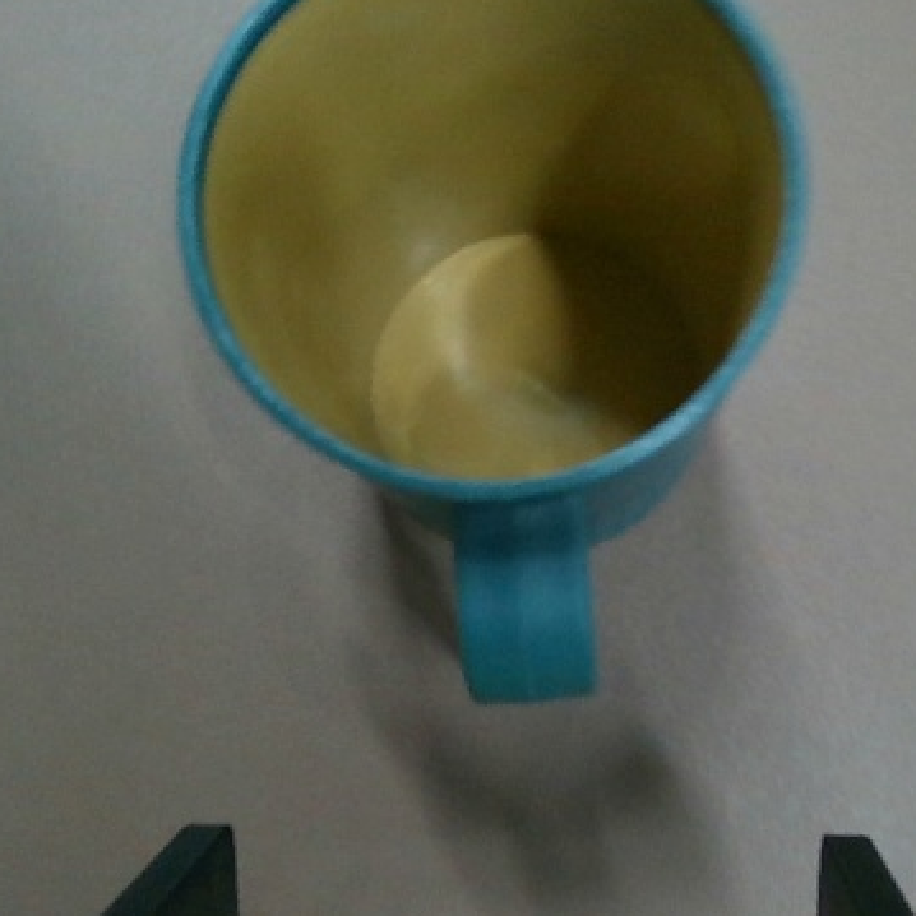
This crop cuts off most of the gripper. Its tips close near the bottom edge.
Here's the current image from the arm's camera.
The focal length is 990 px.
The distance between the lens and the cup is twenty-one centimetres.
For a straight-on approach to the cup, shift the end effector one centimetre left and twelve centimetres up.
